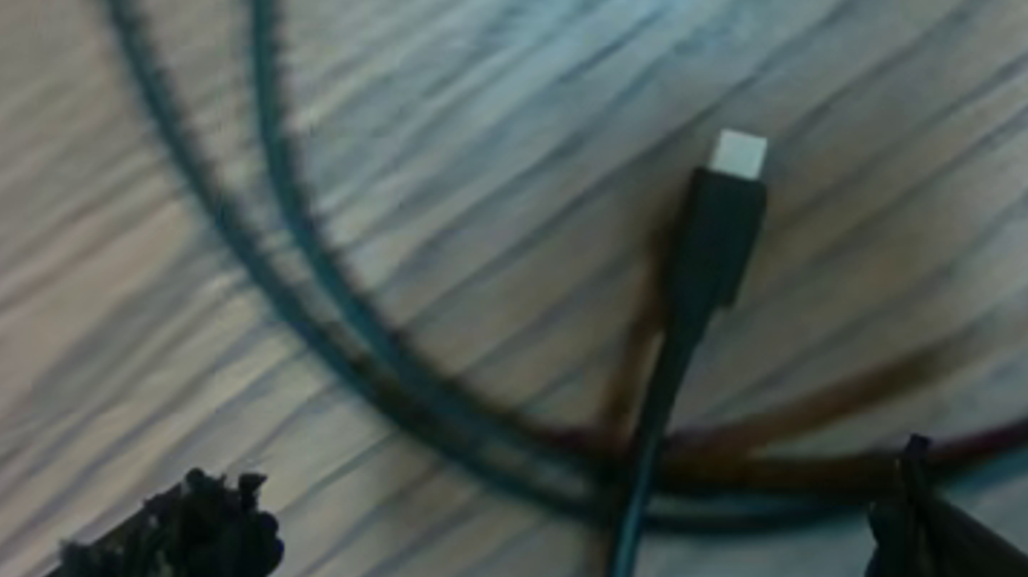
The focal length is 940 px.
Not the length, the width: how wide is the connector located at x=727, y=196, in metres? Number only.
0.013
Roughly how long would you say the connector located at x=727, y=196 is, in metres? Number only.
0.032
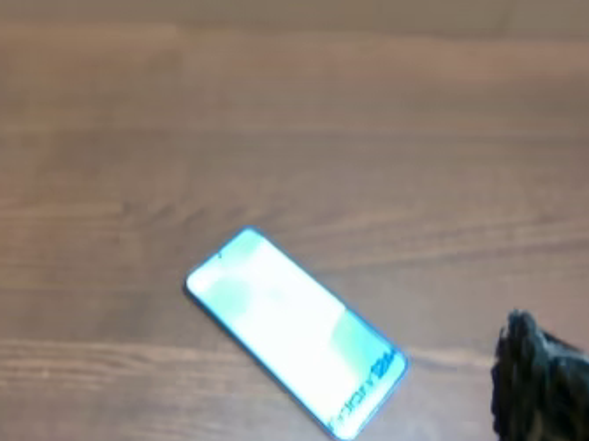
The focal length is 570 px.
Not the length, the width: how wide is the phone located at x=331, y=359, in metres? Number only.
0.073
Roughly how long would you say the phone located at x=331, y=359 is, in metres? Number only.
0.158
